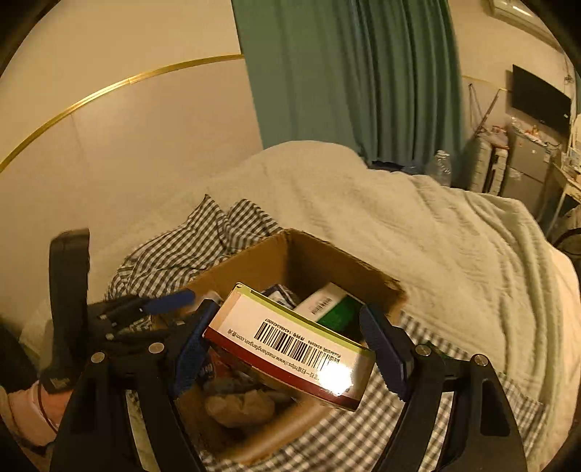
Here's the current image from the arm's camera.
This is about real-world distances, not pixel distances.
distance from point (389, 116) to point (105, 194) ... 234.9 cm
distance from point (139, 255) to point (106, 209) ... 28.3 cm
distance from point (425, 278) to point (122, 168) ... 86.1 cm
depth order point (122, 168) vs point (139, 255) - farther ... point (122, 168)
point (105, 194) depth estimate ... 51.4 cm
point (389, 116) z-depth ... 184.0 cm
